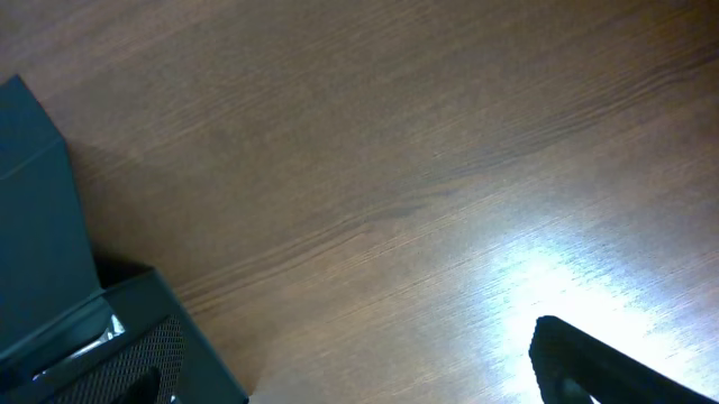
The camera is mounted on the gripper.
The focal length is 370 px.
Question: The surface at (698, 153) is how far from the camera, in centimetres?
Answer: 38.9 centimetres.

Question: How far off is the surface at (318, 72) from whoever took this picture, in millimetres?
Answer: 378 millimetres.

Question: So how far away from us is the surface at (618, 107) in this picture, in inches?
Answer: 15.1 inches.

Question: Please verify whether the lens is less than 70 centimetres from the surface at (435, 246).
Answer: Yep.

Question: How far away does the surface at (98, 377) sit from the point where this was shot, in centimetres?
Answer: 6.5 centimetres.

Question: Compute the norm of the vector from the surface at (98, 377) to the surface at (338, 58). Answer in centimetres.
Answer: 36.1 centimetres.

